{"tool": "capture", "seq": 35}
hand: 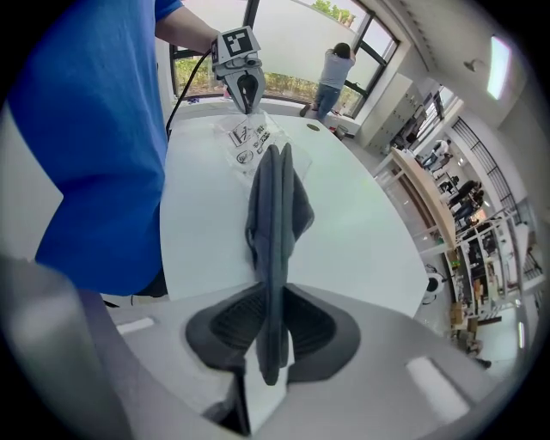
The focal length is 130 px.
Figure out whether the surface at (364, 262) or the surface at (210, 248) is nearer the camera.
The surface at (210, 248)
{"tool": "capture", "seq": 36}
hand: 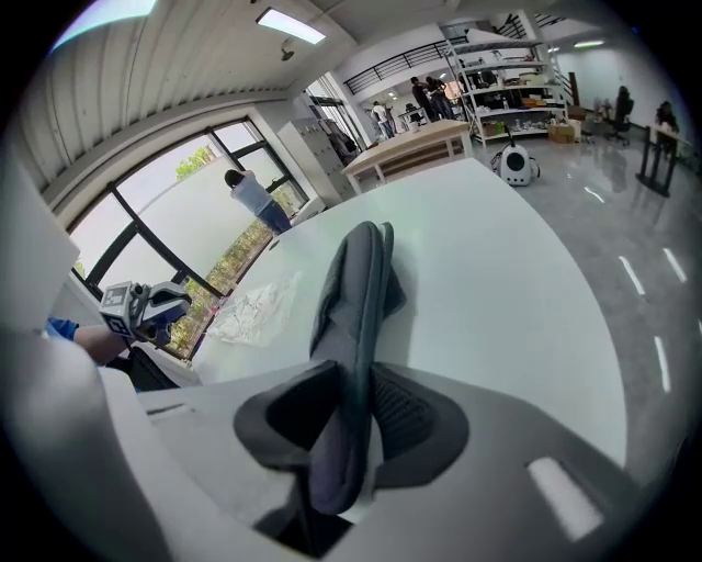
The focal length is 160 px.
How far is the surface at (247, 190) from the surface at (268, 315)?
~228.1 centimetres
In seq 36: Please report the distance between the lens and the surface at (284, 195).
~286.9 centimetres
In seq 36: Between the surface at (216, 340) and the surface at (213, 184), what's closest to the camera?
The surface at (216, 340)
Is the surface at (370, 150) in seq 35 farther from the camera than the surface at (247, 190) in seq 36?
Yes
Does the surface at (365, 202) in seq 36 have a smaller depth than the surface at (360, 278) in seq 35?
No
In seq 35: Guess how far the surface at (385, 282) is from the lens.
~20.9 centimetres
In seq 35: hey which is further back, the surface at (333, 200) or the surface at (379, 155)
The surface at (379, 155)
